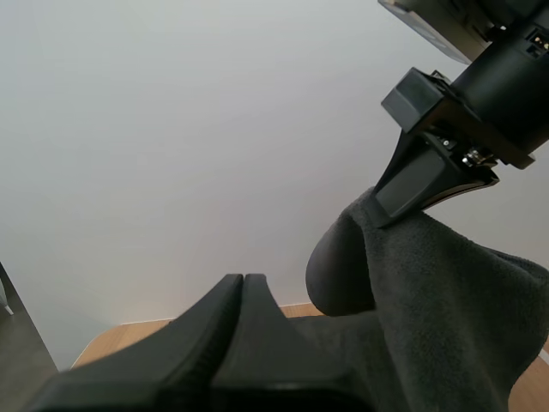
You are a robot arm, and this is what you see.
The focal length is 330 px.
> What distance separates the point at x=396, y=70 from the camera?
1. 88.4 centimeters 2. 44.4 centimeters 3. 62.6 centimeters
2
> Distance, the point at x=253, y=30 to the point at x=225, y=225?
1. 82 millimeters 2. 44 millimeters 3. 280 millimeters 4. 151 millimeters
3
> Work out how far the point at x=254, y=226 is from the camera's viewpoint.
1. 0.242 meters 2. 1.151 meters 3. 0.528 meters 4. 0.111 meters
3
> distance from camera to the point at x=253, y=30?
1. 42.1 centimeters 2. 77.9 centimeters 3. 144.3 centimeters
1
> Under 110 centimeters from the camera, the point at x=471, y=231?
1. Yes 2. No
1
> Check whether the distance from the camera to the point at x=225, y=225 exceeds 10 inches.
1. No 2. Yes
2
